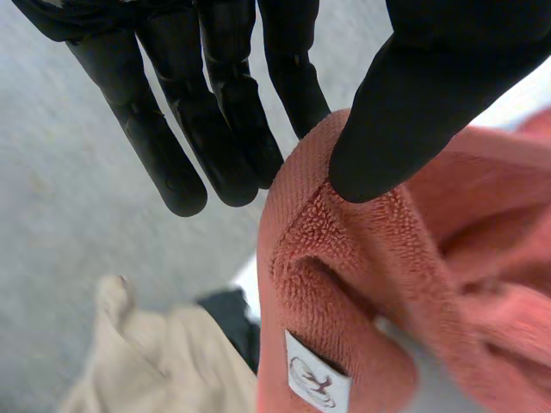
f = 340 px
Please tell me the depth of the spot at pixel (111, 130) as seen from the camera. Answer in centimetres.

66.4 cm

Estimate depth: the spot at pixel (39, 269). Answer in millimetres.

613 mm

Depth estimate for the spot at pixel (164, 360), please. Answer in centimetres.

36.7 cm

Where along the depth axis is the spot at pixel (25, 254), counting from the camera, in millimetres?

604 mm

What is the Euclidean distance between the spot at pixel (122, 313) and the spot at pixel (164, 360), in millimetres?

83 mm

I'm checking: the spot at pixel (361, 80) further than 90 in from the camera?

No

